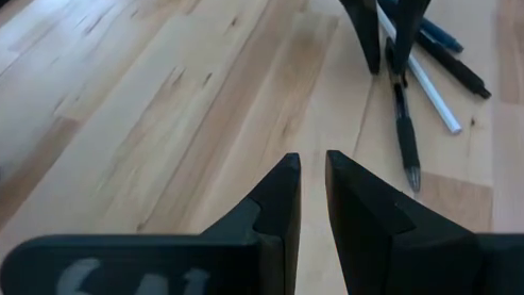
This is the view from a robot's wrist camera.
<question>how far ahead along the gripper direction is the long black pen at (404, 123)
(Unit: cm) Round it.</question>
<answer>I'd say 13 centimetres.</answer>
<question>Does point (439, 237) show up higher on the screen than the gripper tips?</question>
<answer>No.</answer>
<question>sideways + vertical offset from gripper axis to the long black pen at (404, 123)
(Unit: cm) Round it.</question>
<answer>You'd move 8 centimetres right and 4 centimetres down.</answer>
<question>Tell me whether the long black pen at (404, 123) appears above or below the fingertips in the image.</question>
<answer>In the image, the long black pen at (404, 123) is above the fingertips.</answer>
